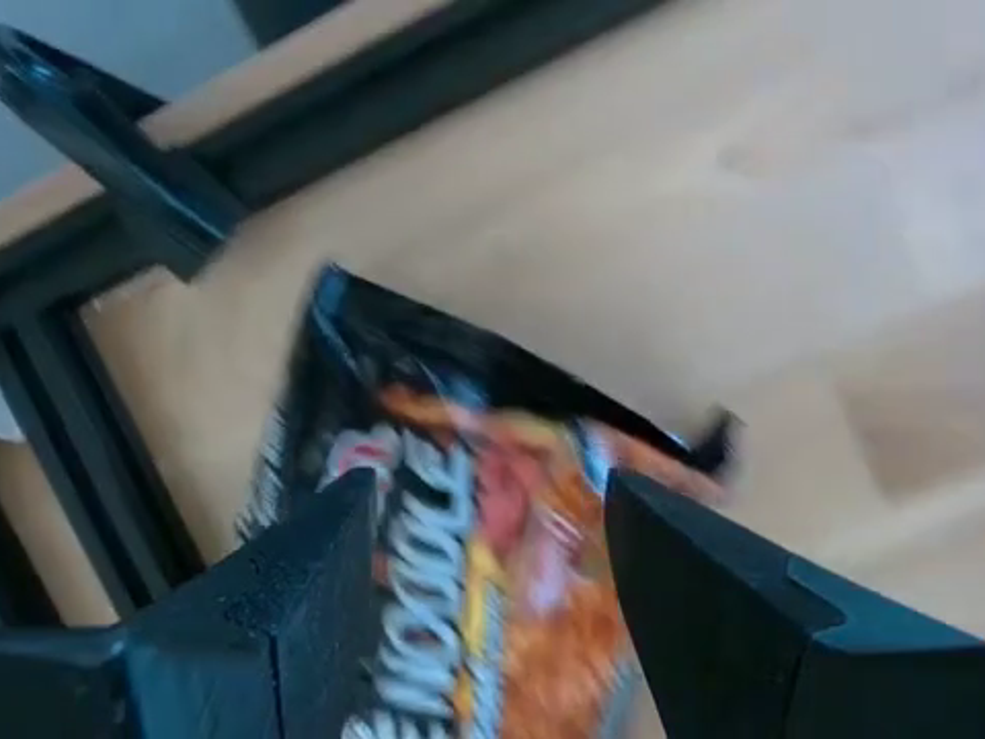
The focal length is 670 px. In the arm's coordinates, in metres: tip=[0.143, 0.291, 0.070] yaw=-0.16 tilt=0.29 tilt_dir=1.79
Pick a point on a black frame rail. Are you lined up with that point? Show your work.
Black frame rail: pixel (319, 148)
Spot straight below the gripper: (492, 444)
Error right in the picture ≈ -0.045 m
Error up in the picture ≈ 0.073 m
Picture right, in the arm's axes = (cos(yaw), sin(yaw)) = (cos(-0.16), sin(-0.16)) = (0.987, -0.159)
Picture up, in the arm's axes = (-sin(yaw), cos(yaw)) = (0.159, 0.987)
Move = error right * picture right + error up * picture up = -0.045 * (0.987, -0.159) + 0.073 * (0.159, 0.987) = (-0.033, 0.079) m
Target = tip + move = (0.143, 0.291) + (-0.033, 0.079) = (0.110, 0.370) m
Length of the move = sqrt((-0.033)^2 + 0.079^2) = 0.086 m
Lined up (within 0.02 m)? 0.086 >= 0.02, so no
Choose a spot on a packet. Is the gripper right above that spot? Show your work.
Packet: pixel (481, 483)
Spot straight below the gripper: (492, 444)
Error right in the picture ≈ -0.003 m
Error up in the picture ≈ -0.009 m
Picture right, in the arm's axes = (cos(yaw), sin(yaw)) = (cos(-0.16), sin(-0.16)) = (0.987, -0.159)
Picture up, in the arm's axes = (-sin(yaw), cos(yaw)) = (0.159, 0.987)
Move = error right * picture right + error up * picture up = -0.003 * (0.987, -0.159) + (-0.009) * (0.159, 0.987) = (-0.004, -0.008) m
Target = tip + move = (0.143, 0.291) + (-0.004, -0.008) = (0.139, 0.283) m
Length of the move = sqrt((-0.004)^2 + (-0.008)^2) = 0.009 m
Lined up (within 0.02 m)? 0.009 < 0.02, so yes
